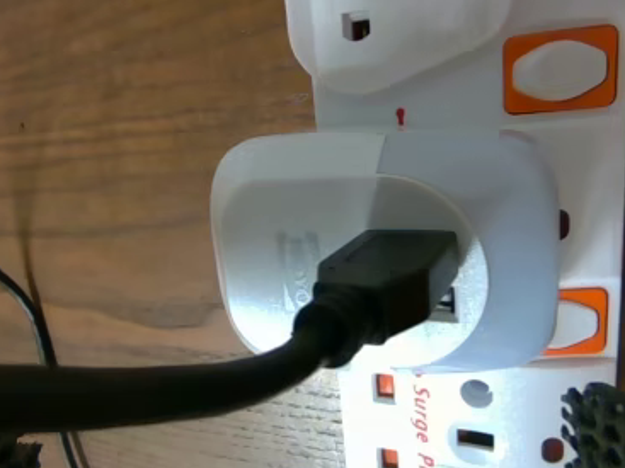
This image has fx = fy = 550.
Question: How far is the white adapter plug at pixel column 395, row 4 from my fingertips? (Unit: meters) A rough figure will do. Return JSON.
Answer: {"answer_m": 0.09}

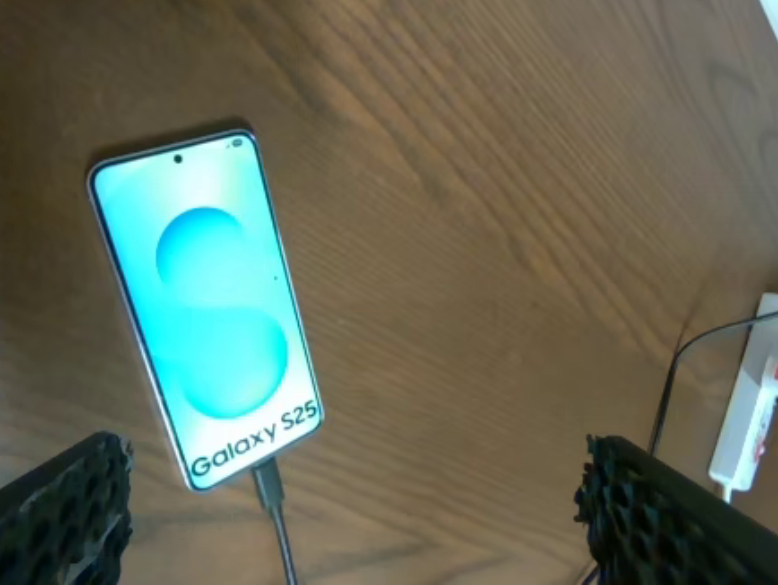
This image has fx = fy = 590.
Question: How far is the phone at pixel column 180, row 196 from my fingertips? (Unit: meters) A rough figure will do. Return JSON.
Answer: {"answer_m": 0.16}

